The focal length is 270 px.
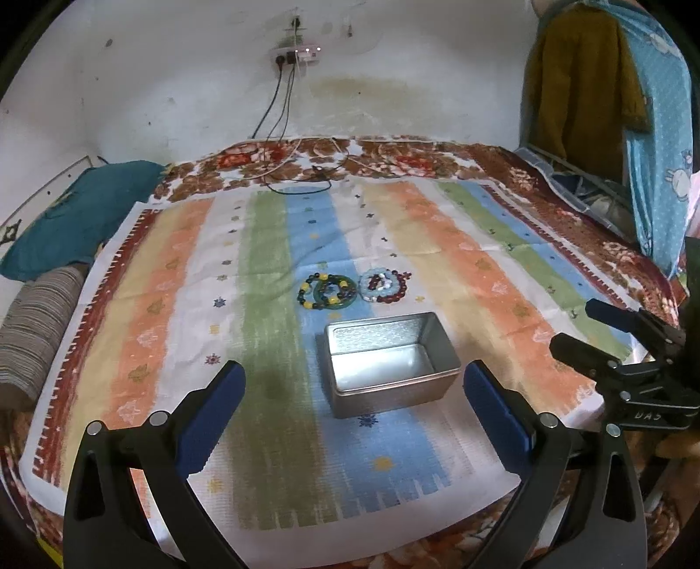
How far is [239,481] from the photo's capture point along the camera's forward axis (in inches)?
8.19

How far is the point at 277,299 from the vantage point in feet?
1.39

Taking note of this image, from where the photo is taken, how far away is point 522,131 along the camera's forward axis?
1058mm

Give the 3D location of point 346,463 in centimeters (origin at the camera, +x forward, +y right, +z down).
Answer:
(23.9, -0.9, 18.3)

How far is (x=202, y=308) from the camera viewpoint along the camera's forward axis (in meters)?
0.39

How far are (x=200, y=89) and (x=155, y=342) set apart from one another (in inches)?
37.44

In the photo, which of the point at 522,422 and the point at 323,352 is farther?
the point at 323,352

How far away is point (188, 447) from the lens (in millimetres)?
60

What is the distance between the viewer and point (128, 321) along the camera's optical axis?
1.143 feet

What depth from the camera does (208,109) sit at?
75.1 centimetres

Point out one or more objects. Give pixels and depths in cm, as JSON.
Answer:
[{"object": "striped cloth", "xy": [271, 272], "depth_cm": 47.1}, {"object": "open tin", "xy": [390, 368], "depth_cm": 33.6}, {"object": "bed", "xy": [481, 158], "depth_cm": 100.7}]

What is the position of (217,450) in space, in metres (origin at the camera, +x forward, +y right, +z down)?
(0.231, -0.153, 0.180)

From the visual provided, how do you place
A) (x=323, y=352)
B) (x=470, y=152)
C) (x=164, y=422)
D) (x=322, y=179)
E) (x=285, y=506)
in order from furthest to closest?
(x=470, y=152), (x=322, y=179), (x=323, y=352), (x=285, y=506), (x=164, y=422)

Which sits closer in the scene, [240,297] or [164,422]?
[164,422]

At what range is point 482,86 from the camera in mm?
883

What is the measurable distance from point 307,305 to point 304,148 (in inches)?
30.11

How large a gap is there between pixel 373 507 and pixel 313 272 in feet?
1.25

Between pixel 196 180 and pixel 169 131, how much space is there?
1.053ft
